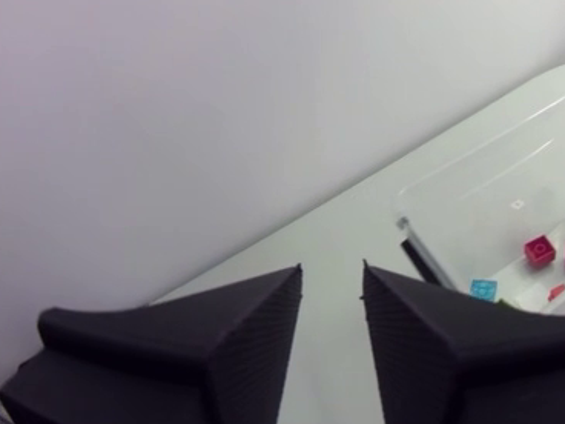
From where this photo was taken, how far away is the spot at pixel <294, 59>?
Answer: 52.6 centimetres
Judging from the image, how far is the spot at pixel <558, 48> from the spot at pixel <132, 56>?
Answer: 98.5 centimetres
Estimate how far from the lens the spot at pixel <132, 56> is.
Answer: 46.0 centimetres
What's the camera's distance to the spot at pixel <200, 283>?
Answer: 65.9 centimetres
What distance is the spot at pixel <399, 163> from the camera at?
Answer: 64.3 centimetres
